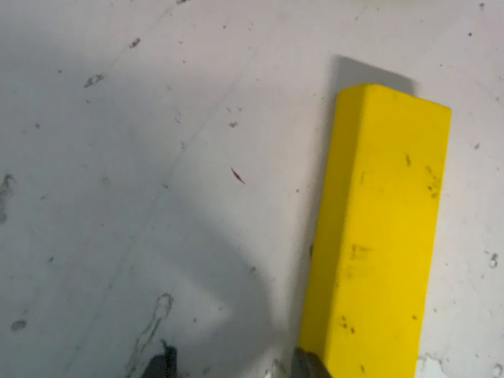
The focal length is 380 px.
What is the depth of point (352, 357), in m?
0.10
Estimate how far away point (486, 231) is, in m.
0.13
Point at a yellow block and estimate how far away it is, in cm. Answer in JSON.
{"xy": [389, 137], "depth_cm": 10.1}
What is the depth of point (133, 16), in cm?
9.5
